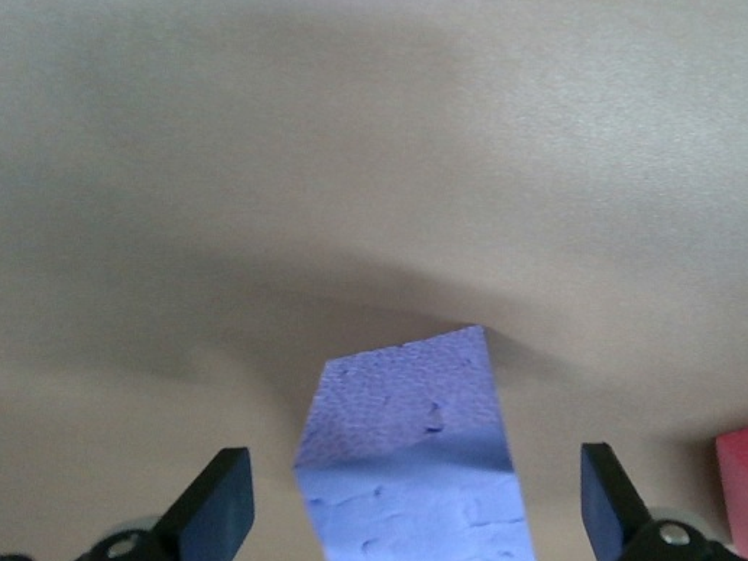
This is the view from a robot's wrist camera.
Prompt: In the left-right direction, how far is the purple block at (404, 473) from the fingers? I need it in centimeters.
Response: 0.3 left

Prompt: How far away does the purple block at (404, 473) sit from the point where this was shot? I need it in centimeters.
Response: 15.1

